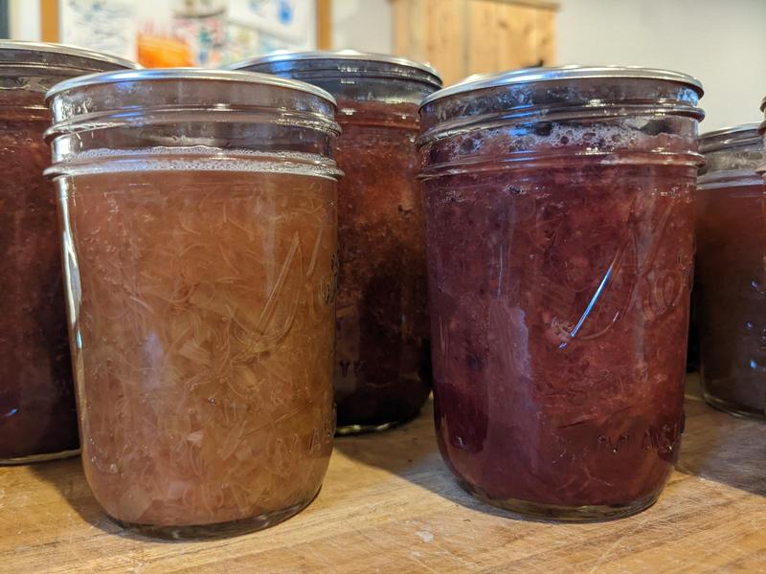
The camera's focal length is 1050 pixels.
Q1. Need depth of the metal jar lid at [184, 77] from the camera.
A1. Roughly 24.2 centimetres.

Q2. Need depth of the jar filled with purple jam at [559, 284] from the camera.
A2. Roughly 25.3 centimetres.

Q3. Need depth of the glass jar at [201, 291] from the camera.
A3. Roughly 24.7 centimetres.

Q4. Need depth of the point at [577, 408] from the camera.
A4. Roughly 25.8 centimetres.

Q5. Need depth of the point at [621, 482] from the camera.
A5. Roughly 26.0 centimetres.

